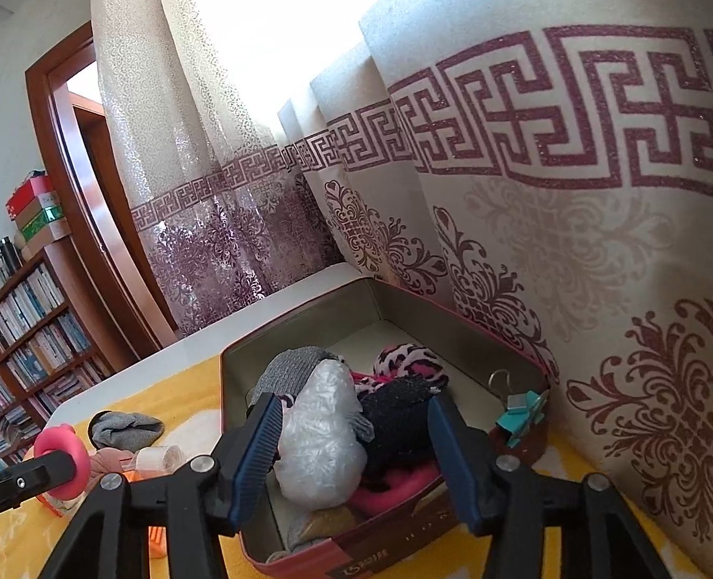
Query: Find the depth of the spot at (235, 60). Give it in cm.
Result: Roughly 45.3 centimeters from the viewpoint.
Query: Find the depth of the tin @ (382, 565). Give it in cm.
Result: Roughly 12.5 centimeters from the viewpoint.
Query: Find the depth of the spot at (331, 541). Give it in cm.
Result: Roughly 10.5 centimeters from the viewpoint.
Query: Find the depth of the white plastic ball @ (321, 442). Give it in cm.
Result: Roughly 13.3 centimeters from the viewpoint.
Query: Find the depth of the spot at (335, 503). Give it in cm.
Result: Roughly 12.5 centimeters from the viewpoint.
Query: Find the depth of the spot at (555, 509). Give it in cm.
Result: Roughly 5.7 centimeters from the viewpoint.
